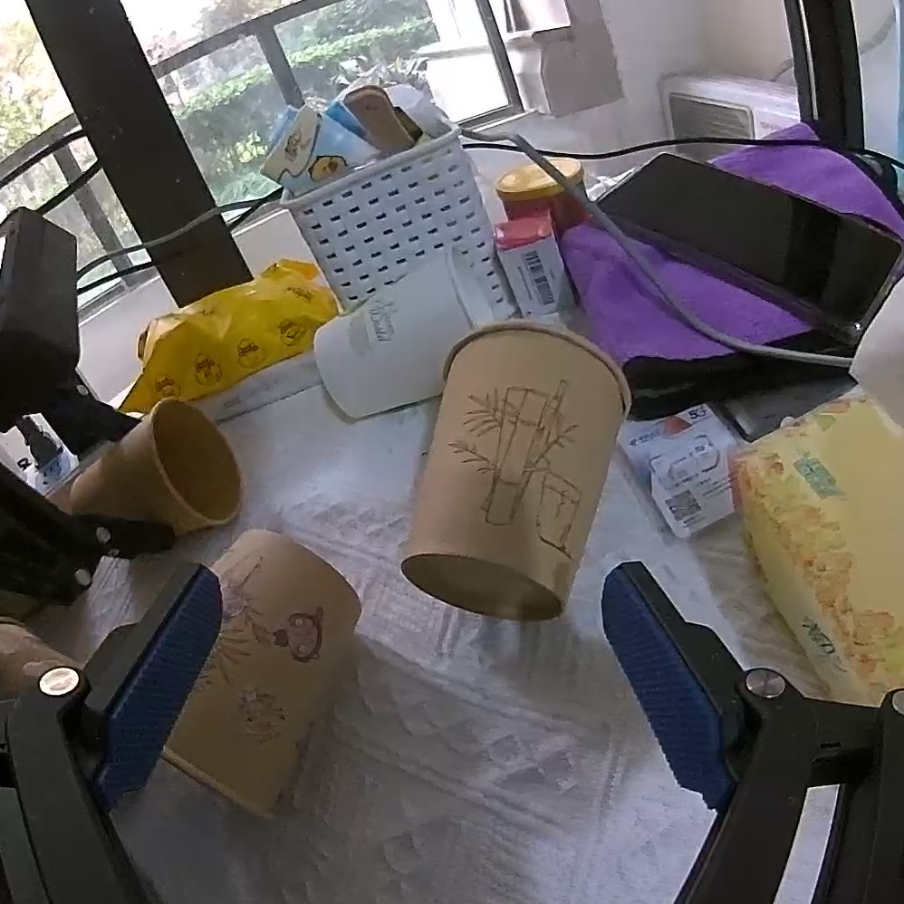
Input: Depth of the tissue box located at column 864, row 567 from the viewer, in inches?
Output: ~3.9 inches
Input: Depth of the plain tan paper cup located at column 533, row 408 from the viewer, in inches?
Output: ~6.7 inches
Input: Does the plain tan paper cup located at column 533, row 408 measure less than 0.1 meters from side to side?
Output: yes
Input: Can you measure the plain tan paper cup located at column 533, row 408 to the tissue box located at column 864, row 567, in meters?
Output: ~0.109 meters
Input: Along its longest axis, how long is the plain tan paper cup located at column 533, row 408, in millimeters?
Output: ~101 millimeters
